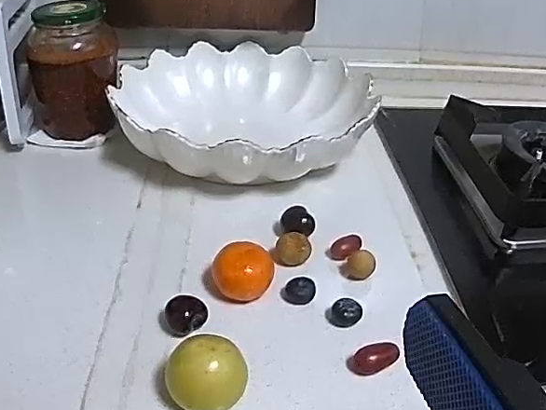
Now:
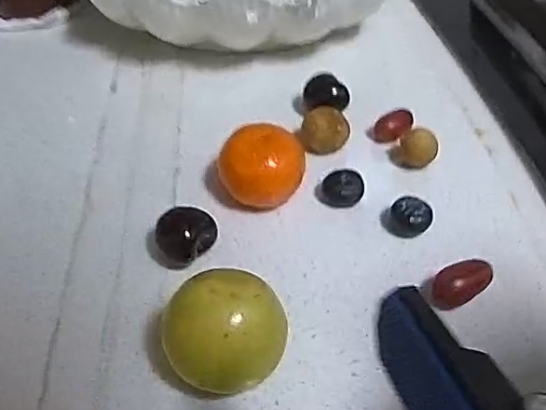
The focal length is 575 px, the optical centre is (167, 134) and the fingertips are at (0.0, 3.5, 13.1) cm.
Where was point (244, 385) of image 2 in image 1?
[217, 409]
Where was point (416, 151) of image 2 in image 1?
[358, 267]
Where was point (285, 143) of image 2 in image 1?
[261, 256]
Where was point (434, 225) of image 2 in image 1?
[363, 319]
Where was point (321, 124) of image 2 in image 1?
[290, 244]
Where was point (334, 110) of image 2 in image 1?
[301, 234]
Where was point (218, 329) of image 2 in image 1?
[201, 368]
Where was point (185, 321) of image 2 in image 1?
[180, 365]
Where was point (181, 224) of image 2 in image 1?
[183, 307]
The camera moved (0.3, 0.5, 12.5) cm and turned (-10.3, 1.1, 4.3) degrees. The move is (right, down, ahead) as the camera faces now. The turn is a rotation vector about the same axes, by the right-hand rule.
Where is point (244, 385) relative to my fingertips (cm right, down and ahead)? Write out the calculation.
Match in image 1: (217, 409)
Lens distortion: too large to triangulate
Depth by eye: about 19.9 cm
Right of the camera: about 2.9 cm
Down from the camera: about 9.4 cm
From the fingertips = (right, down, depth) - fingertips = (2.9, 9.4, 19.9) - (0.0, 3.5, 13.1) = (2.9, 5.9, 6.8) cm
Would closing now pinch that exact spot? no
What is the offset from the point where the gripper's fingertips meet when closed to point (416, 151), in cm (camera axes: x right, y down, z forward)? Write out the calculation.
Match in image 1: (358, 267)
Lens distortion: significant, but it mostly cancels in the depth
With the camera's turn undone = (358, 267) rotated by (10.3, -1.1, -4.3) degrees = (347, 147)
Shift in x = 347 - 416 = -69 px
Pixels from centre = 347 - 167 = 180 px
Depth = (focal length * move right - pixels from centre * move ahead) / shift = (575 * 0.3 - 180 * 12.5) / (-69) = (172.5 - 2250) / (-69) = -2077.5 / (-69) = 30.1 cm
Right of the camera: about 13.9 cm
Down from the camera: about 0.9 cm
From the fingertips = (right, down, depth) - fingertips = (13.9, 0.9, 30.1) - (0.0, 3.5, 13.1) = (13.9, -2.6, 17.0) cm
Would closing now pinch that exact spot? no
